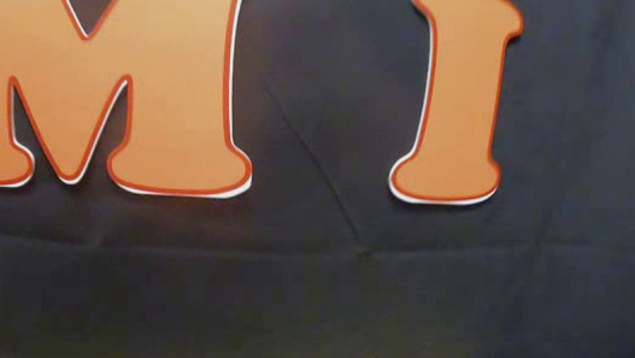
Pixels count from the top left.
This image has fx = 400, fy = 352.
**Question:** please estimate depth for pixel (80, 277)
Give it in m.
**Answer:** 0.386 m

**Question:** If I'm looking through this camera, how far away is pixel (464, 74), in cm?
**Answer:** 40.7 cm

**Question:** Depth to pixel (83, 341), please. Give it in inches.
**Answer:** 16.5 in

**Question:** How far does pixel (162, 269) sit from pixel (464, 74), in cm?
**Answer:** 42.9 cm

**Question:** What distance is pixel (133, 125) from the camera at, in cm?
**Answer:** 34.6 cm

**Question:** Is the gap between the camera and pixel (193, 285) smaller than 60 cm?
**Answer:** yep

